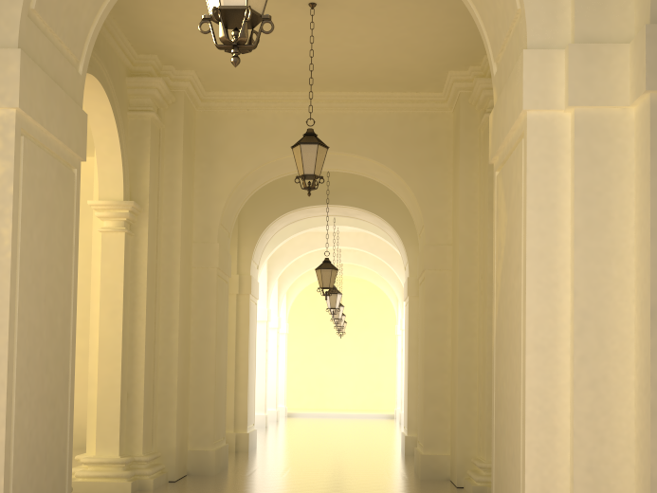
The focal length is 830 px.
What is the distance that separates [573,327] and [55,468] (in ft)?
13.8

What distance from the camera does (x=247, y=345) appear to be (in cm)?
1868

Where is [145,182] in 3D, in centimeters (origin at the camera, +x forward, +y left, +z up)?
(1288, 280, 96)

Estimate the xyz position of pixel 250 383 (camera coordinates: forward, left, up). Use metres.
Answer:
(19.01, 1.80, -3.17)

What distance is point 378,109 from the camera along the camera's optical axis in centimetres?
1471

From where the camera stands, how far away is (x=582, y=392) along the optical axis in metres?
5.49

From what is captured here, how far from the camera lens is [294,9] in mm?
11504

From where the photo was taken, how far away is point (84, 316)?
745 inches

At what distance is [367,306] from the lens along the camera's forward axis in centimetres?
4091

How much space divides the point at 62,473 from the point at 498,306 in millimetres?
3877

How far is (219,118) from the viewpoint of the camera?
1484 cm

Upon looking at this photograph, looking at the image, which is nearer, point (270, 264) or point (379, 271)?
point (270, 264)

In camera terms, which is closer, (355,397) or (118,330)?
(118,330)

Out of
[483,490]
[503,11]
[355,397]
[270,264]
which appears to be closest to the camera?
[503,11]

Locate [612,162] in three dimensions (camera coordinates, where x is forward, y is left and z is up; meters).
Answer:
(5.73, -1.93, 0.56)

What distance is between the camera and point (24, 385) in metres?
6.03

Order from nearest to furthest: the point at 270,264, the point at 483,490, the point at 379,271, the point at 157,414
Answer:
1. the point at 483,490
2. the point at 157,414
3. the point at 270,264
4. the point at 379,271

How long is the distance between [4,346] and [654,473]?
4.44 m

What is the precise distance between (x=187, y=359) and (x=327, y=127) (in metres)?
4.69

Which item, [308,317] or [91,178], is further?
[308,317]

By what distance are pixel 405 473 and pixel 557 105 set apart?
10039 millimetres

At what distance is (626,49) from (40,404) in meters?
4.97

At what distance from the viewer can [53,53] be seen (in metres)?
6.78
